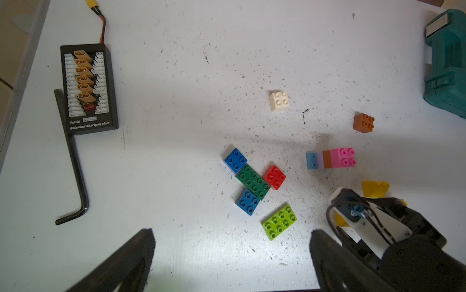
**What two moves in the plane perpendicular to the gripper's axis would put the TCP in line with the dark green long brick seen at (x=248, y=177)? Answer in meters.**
You'd move 0.030m to the right and 0.096m down.

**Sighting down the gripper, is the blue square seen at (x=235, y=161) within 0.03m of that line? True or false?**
False

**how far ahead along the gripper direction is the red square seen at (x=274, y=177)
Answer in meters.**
Roughly 0.183m.

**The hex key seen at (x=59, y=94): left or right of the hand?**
Left, that's it.

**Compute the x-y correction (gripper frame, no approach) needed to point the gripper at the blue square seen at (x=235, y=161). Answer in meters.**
Shift 0.006m to the right and 0.068m down.

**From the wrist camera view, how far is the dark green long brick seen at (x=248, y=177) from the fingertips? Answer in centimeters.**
approx 20.9cm

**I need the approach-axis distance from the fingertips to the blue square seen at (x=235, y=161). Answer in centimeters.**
Looks like 18.7cm.

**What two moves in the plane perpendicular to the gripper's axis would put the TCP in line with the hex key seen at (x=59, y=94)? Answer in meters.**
The gripper should go 0.290m to the left and 0.037m up.

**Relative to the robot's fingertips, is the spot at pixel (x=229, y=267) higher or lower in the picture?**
In the picture, the spot at pixel (x=229, y=267) appears lower than the robot's fingertips.

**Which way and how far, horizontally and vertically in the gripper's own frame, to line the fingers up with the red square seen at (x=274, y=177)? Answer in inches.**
You'd move 3.1in to the right and 3.8in down.

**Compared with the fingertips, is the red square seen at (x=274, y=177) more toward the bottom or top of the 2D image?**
The red square seen at (x=274, y=177) is nearer the top of the 2D image than the fingertips.

